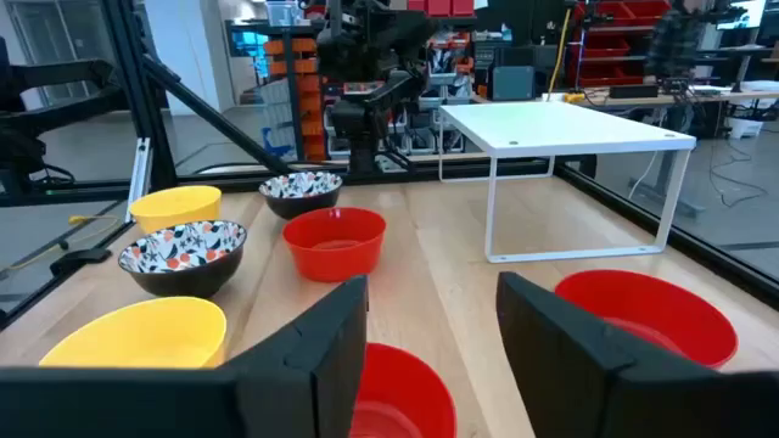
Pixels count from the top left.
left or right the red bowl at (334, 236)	left
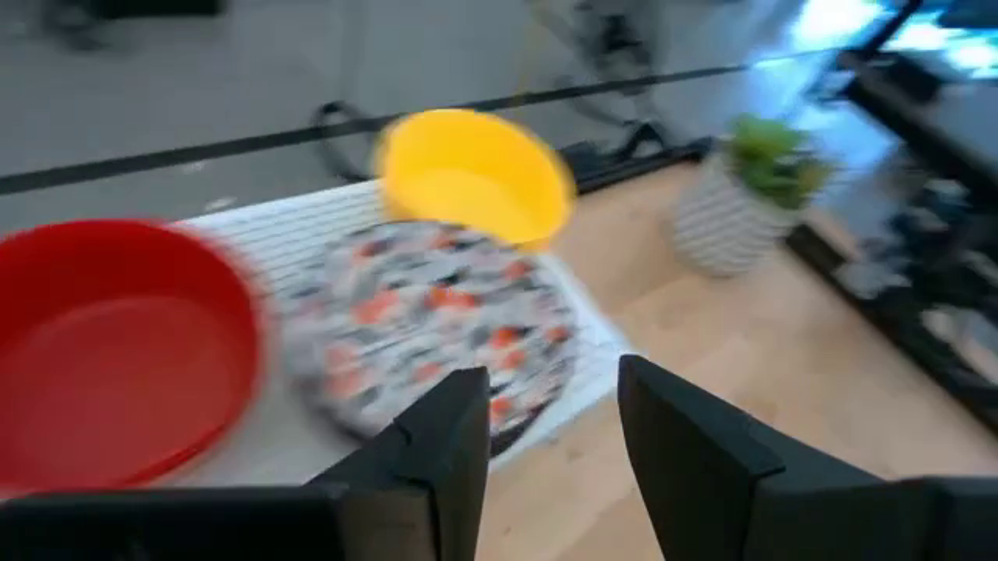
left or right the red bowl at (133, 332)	left
